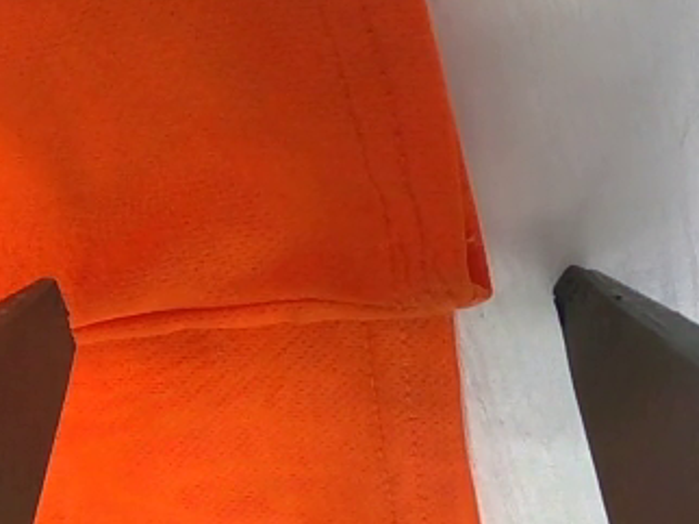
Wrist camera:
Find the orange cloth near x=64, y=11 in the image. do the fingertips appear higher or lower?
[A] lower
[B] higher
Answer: [A] lower
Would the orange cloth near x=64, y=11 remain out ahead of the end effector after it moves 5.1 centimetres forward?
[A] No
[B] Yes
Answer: [A] No
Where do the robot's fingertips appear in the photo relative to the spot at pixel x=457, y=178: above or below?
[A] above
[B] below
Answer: [B] below
